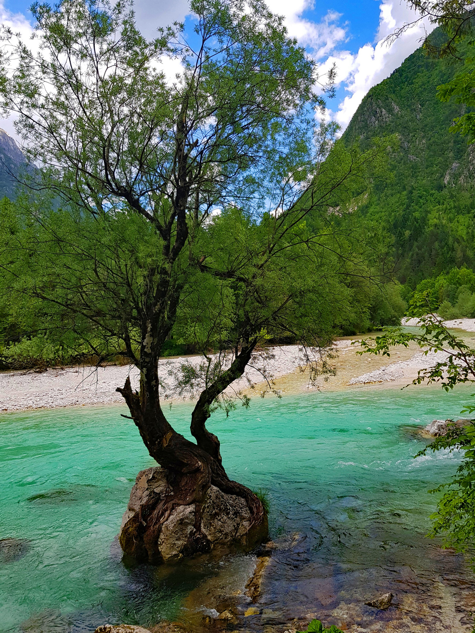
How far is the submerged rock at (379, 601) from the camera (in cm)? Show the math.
Endpoints: (368, 605), (393, 594)
Actual size ≈ 31.7 cm
Size in pixels = √((393 − 368)² + (605 − 594)²) = 27 px
Focal length ≈ 430 px
Distance from the camera = focal length × actual size / size in pixels = 430 × 31.7 / 27 = 504.9 cm
